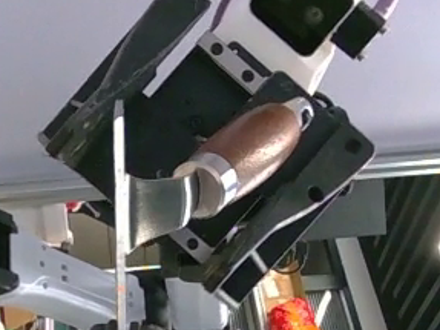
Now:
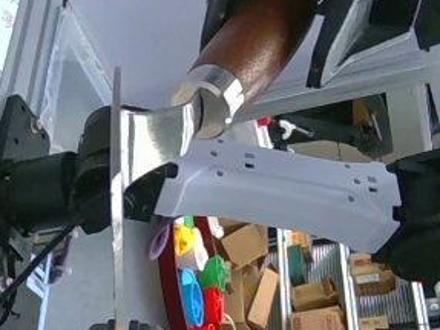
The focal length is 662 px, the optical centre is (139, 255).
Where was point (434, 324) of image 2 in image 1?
out of view
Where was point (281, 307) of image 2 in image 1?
out of view
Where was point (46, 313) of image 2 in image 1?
out of view
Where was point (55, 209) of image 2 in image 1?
out of view
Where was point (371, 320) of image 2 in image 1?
out of view
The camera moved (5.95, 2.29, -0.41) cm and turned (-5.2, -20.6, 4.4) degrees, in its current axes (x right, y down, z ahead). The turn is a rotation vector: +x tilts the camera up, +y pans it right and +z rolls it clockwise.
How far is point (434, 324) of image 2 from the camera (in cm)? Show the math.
Same point in image 1: out of view, so can't triangulate
Estimated depth ≈ 389.5 cm
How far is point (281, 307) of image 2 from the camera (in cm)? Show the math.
Same point in image 1: out of view, so can't triangulate
Estimated depth ≈ 412.6 cm
